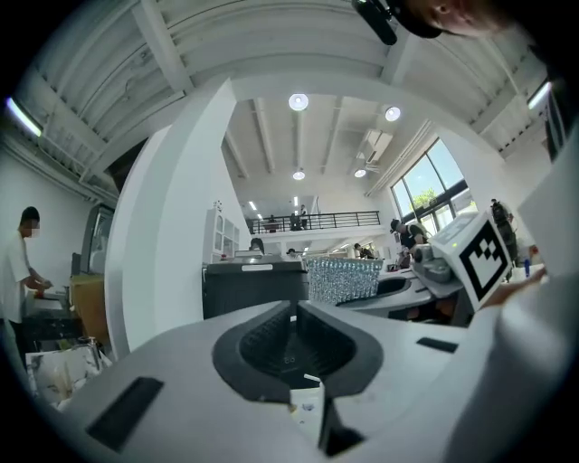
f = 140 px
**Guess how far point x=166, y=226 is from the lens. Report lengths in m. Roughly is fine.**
0.34 m

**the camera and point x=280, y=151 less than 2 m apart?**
No

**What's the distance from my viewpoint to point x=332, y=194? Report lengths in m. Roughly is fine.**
5.92 m

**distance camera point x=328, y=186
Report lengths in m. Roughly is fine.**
5.90 m

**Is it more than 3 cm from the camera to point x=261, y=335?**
Yes

